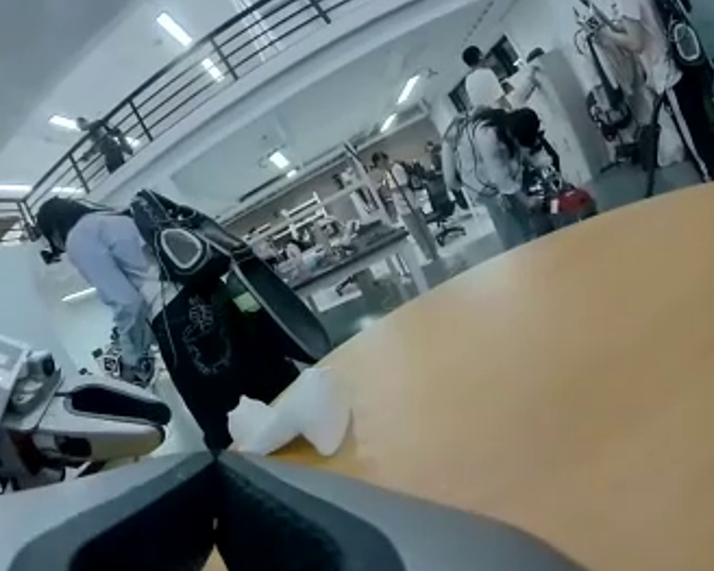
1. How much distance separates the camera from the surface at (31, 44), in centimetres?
199 cm
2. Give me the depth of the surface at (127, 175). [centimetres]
278 cm
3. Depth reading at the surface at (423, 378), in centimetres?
38 cm
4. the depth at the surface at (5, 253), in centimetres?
159 cm
